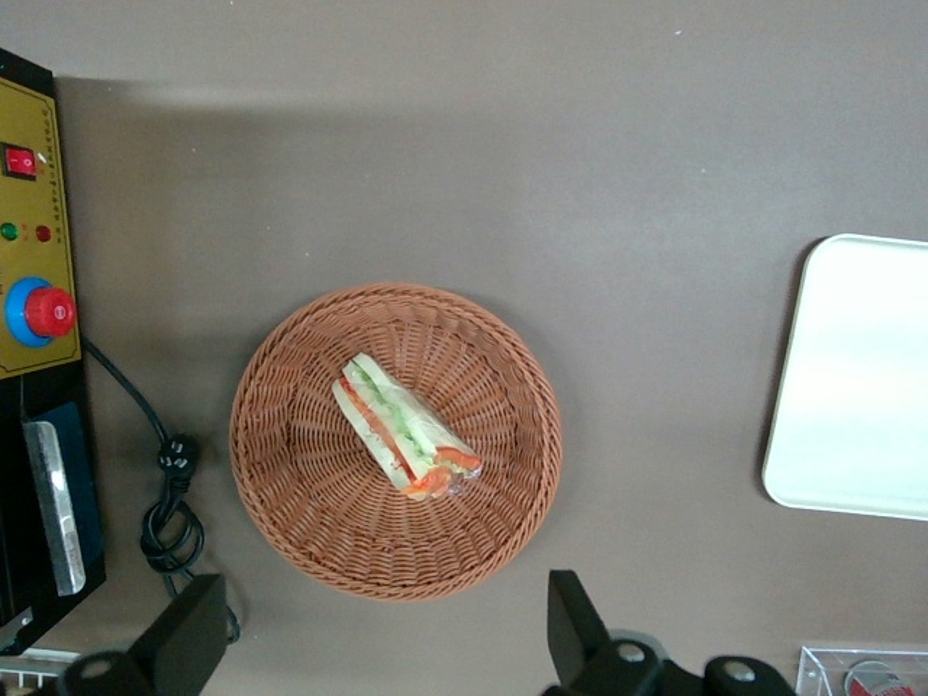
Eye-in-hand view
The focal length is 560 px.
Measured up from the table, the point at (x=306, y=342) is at 0.03 meters.
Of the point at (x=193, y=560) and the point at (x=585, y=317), the point at (x=585, y=317) is lower.
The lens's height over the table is 0.53 meters.
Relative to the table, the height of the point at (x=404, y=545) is 0.02 meters.
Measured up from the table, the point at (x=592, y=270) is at 0.00 meters.
